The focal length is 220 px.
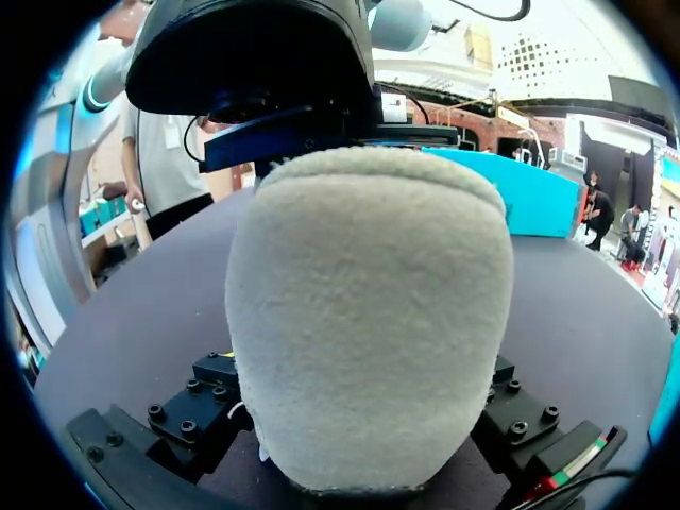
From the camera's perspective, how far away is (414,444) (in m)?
0.038

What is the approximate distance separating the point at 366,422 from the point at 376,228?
41mm

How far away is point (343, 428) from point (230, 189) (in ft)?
14.212

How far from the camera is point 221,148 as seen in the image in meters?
0.088

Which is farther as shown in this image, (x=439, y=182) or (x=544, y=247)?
(x=544, y=247)

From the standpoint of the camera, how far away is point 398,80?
13.947 ft

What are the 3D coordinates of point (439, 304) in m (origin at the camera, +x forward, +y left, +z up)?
(0.041, -0.016, -0.008)

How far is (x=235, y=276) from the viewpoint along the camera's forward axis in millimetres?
47

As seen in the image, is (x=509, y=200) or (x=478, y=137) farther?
(x=478, y=137)

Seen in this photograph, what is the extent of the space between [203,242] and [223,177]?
12.781 ft

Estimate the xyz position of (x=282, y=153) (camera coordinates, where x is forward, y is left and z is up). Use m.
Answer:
(0.086, 0.032, 0.047)

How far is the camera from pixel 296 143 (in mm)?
83

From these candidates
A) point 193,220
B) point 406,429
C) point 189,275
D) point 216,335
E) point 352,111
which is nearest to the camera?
point 406,429

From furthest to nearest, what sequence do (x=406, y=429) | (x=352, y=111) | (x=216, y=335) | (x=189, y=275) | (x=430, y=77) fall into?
(x=430, y=77) > (x=189, y=275) > (x=216, y=335) > (x=352, y=111) > (x=406, y=429)

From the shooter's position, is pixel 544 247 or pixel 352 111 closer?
pixel 352 111

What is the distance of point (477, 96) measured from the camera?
4082 mm

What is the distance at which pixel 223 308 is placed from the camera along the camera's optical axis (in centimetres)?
17.6

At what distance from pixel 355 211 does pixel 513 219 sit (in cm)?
41.8

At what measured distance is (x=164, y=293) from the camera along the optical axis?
0.186m

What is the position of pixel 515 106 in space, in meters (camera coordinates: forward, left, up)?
(3.675, -4.265, 4.096)

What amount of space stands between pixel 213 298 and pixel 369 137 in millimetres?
200

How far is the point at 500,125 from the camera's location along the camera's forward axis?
420.3 centimetres
